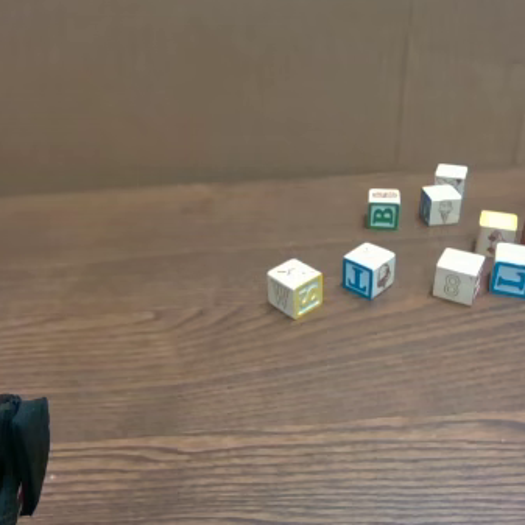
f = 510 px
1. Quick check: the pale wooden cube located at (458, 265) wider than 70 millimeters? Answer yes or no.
no
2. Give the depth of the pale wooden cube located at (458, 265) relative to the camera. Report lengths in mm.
383 millimeters
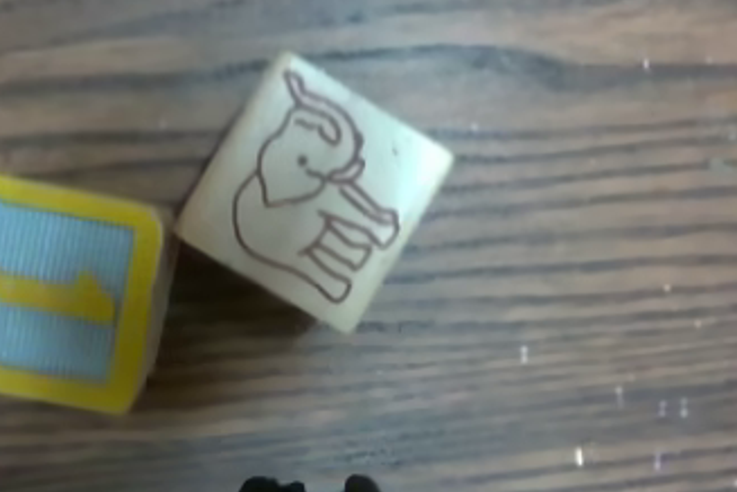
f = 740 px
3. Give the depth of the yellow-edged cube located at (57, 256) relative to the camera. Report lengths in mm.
102 millimeters
